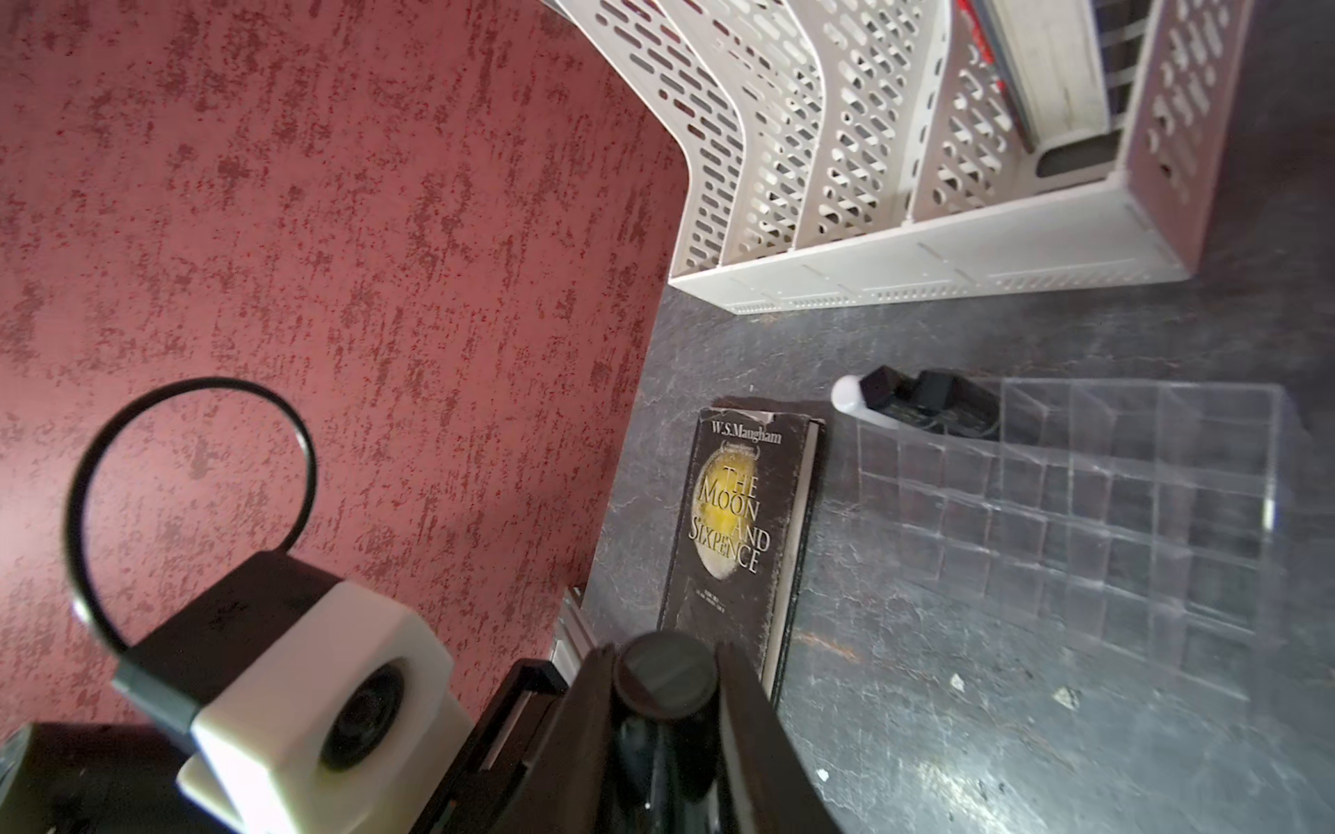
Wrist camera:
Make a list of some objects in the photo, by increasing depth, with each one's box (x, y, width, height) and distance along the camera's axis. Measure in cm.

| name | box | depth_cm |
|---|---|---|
| black plastic part | [113, 551, 228, 199] | 8.3 |
| black plastic part | [321, 664, 84, 108] | 9.1 |
| black plastic part | [410, 660, 158, 174] | 13.1 |
| clear plastic organizer box | [857, 379, 445, 330] | 20.6 |
| white plastic file organizer | [562, 0, 692, 314] | 31.5 |
| black book | [658, 409, 165, 289] | 38.9 |

